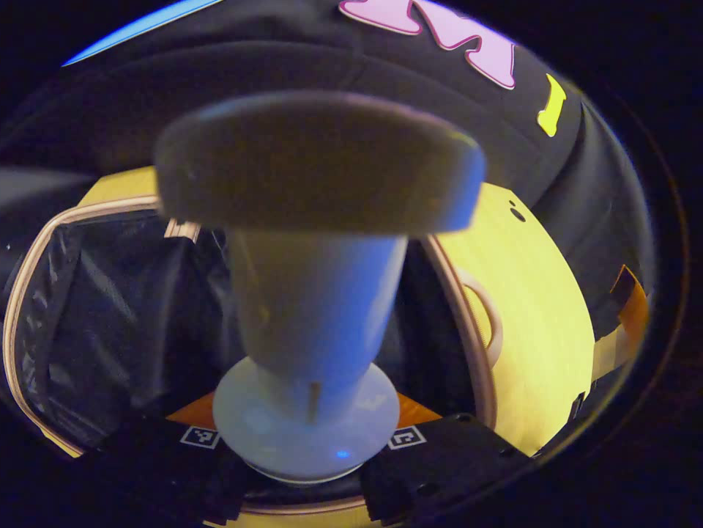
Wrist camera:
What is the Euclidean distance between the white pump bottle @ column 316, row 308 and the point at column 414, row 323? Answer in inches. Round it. Close to 7 in.
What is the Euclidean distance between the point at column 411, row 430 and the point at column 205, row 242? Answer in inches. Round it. Close to 9 in.
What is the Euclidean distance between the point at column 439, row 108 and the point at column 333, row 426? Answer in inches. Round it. Close to 18 in.
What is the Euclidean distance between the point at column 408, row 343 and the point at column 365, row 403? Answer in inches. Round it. Close to 6 in.
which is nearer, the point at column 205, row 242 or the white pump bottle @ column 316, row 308 That's the white pump bottle @ column 316, row 308.
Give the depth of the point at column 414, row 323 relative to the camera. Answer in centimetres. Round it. It's about 21 cm away.
